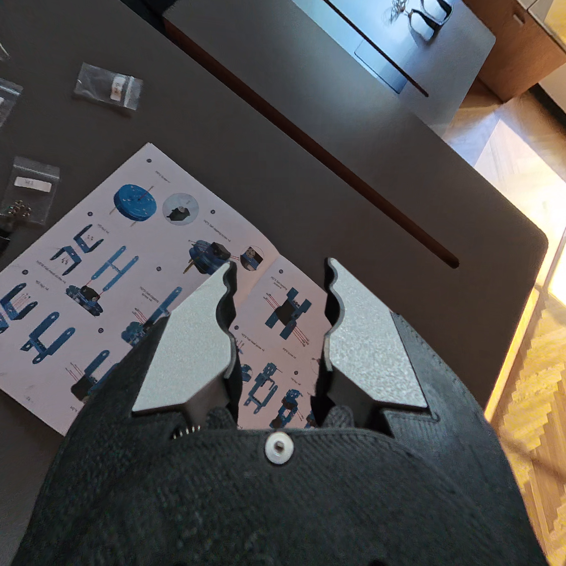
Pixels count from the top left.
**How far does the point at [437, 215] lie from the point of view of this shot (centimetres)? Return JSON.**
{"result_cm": 37.7}

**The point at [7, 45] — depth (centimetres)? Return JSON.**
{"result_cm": 25.5}

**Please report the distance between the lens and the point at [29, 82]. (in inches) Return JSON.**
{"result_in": 10.1}

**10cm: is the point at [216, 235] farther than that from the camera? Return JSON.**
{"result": true}

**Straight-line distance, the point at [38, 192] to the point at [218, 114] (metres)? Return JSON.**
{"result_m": 0.219}

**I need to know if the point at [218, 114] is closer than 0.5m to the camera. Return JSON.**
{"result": true}

